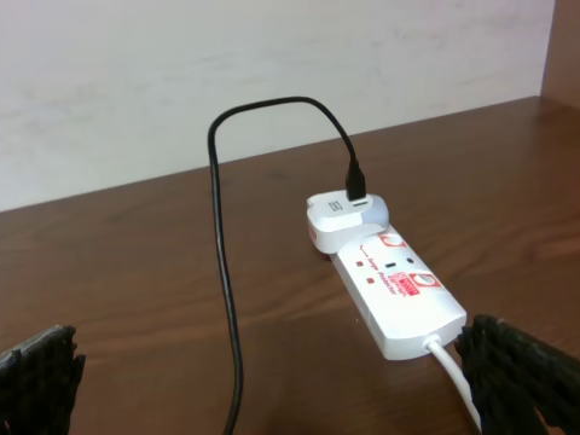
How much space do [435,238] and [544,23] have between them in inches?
17.96

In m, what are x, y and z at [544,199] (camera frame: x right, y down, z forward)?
(0.260, -0.018, 0.421)

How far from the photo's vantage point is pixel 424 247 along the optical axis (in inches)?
14.95

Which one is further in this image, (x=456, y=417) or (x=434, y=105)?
(x=434, y=105)

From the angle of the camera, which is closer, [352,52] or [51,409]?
[51,409]

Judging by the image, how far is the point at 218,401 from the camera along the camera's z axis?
26.5cm

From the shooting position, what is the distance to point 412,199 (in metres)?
0.449

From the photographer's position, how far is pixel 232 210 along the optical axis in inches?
18.91

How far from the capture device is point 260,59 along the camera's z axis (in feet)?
1.805

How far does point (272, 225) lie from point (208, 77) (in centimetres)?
25.1

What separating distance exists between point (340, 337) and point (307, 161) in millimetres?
321

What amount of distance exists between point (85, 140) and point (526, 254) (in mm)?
560

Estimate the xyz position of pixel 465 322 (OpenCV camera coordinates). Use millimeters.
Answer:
(123, 74, 286)

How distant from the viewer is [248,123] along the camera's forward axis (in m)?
0.592

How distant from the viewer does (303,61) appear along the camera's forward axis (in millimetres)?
565

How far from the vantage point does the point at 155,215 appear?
0.494m

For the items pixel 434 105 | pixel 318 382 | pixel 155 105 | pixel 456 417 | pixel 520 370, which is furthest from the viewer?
pixel 434 105
